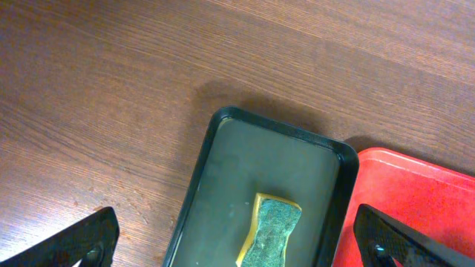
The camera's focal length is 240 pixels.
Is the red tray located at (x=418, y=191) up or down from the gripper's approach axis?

down

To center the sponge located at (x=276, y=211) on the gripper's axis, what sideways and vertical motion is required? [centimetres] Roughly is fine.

right by 5 centimetres; down by 14 centimetres

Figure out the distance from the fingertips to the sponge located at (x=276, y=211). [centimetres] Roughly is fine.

21 centimetres

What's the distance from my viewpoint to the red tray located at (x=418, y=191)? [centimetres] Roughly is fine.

33 centimetres

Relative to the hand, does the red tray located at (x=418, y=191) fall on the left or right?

right

